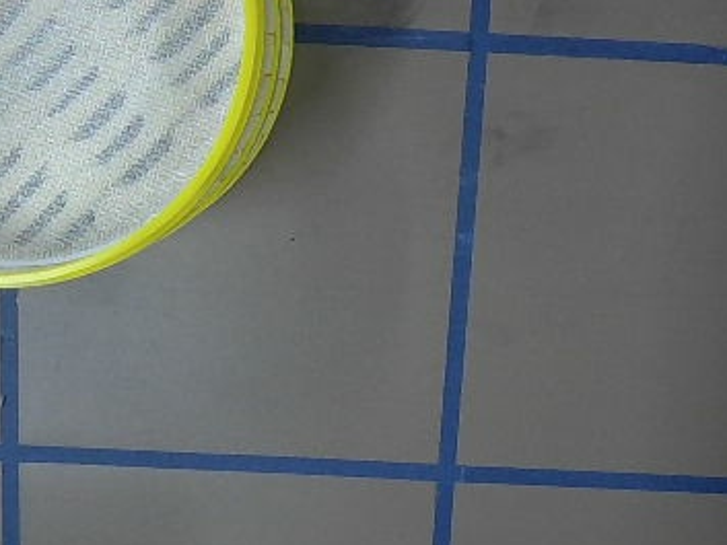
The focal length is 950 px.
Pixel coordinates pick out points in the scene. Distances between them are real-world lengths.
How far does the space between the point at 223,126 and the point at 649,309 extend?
10.38 inches

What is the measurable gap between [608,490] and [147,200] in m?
0.304

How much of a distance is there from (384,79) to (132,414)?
233mm

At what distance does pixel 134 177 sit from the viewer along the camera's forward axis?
0.421m

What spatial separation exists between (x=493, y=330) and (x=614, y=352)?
0.068 m

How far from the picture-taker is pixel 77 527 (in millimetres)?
559

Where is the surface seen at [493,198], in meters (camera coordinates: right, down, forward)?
(0.069, -0.040, 0.504)

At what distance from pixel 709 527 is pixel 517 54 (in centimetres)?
28.9

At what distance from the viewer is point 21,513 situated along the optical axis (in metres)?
0.558

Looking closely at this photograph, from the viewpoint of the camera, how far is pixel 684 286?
511 millimetres

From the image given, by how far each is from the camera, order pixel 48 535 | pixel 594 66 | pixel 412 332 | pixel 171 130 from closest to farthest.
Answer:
pixel 171 130
pixel 594 66
pixel 412 332
pixel 48 535

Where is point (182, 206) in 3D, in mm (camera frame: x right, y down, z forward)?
(-73, -27, 385)

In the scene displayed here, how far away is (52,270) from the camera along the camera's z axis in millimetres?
401

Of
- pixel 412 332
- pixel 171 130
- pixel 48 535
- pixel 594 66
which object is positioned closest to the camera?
pixel 171 130

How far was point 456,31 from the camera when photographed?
0.485 m

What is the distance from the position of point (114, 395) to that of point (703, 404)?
0.327 meters

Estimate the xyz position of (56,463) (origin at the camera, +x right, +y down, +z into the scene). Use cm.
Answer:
(-17.2, 10.7, 55.0)

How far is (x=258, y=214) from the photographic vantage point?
51.2cm

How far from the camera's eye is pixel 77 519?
55.7 centimetres

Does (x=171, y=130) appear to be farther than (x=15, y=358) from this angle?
No

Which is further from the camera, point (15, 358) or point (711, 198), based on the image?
point (15, 358)

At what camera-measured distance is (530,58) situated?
48.6 cm
